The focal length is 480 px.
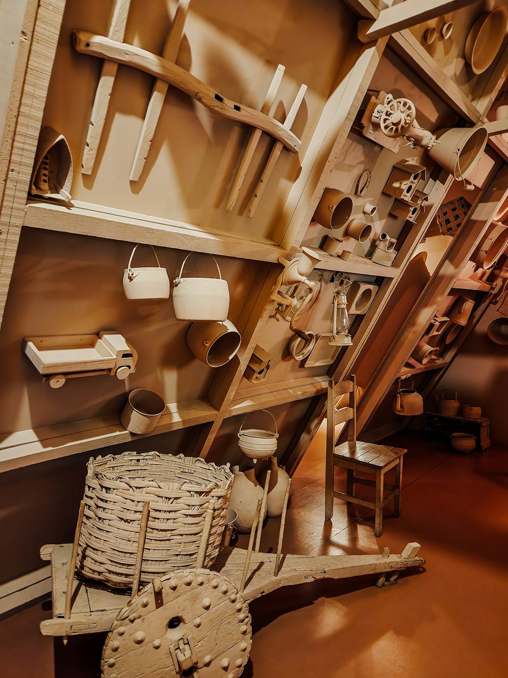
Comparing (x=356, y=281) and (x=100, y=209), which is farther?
(x=356, y=281)

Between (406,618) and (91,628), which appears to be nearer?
(91,628)

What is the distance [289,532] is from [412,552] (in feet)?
2.58

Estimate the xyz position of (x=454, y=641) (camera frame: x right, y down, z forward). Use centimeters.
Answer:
(103, 155, 246)

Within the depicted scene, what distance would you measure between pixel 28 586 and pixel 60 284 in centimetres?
146

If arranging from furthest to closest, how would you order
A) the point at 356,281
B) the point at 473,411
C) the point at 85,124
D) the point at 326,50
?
the point at 473,411 → the point at 356,281 → the point at 326,50 → the point at 85,124

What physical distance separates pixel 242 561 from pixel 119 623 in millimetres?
760

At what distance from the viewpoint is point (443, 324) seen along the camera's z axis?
15.2ft

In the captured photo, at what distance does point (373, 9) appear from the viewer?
195 cm

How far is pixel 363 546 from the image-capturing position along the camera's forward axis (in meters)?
3.17

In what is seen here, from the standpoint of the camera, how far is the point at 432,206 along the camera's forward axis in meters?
3.09

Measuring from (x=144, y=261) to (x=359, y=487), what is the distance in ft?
9.91

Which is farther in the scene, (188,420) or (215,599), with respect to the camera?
(188,420)

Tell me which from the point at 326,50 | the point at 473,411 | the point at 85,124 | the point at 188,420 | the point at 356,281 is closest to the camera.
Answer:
the point at 85,124

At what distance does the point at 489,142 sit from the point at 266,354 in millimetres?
2207

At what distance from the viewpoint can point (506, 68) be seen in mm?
2803

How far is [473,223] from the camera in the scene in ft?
12.3

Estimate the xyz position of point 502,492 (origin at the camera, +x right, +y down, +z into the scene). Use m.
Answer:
(2.27, 1.40, 4.37)

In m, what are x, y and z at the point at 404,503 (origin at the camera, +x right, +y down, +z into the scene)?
(1.23, 1.34, 3.90)

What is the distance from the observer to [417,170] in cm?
275

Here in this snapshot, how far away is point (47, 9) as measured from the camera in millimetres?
1216

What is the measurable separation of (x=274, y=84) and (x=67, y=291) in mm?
1116

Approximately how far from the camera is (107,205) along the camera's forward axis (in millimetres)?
1668
